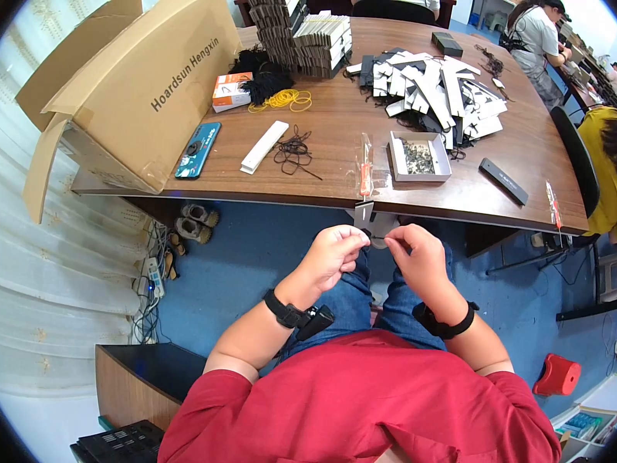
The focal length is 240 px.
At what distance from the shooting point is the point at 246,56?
0.539 m

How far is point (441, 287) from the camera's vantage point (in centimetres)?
29.1

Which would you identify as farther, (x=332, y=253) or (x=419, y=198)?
(x=419, y=198)

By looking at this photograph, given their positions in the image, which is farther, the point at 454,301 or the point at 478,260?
the point at 478,260

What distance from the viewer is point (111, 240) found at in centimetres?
90.8

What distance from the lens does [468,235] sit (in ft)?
3.339

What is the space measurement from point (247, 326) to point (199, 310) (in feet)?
3.262

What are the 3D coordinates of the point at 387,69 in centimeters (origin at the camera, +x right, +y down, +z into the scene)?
(19.1, -39.8, 46.2)

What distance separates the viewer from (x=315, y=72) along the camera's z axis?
20.54 inches

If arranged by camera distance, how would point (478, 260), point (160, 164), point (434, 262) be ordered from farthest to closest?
point (478, 260)
point (160, 164)
point (434, 262)

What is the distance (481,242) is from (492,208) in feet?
2.790

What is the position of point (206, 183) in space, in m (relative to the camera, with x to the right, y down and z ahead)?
(-0.214, -0.100, 0.459)

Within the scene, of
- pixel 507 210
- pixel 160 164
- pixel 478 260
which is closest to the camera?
pixel 507 210

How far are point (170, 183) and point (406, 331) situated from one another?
629 millimetres

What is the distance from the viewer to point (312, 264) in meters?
0.326

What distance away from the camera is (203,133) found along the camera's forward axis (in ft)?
1.648

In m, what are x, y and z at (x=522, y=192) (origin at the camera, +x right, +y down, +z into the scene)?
(0.446, -0.077, 0.342)

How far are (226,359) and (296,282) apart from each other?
0.166 m

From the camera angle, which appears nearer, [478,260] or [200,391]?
[200,391]

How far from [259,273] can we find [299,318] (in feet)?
2.885

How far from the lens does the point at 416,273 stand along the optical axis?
0.298 meters

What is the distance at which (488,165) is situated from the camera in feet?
1.226

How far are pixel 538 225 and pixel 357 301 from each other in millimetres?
464
